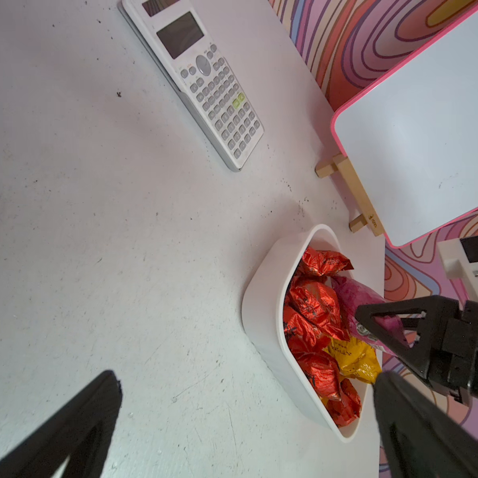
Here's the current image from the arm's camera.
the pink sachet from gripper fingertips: 255 mm.
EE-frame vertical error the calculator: Up: 94 mm.
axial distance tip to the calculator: 245 mm.
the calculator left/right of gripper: Left.
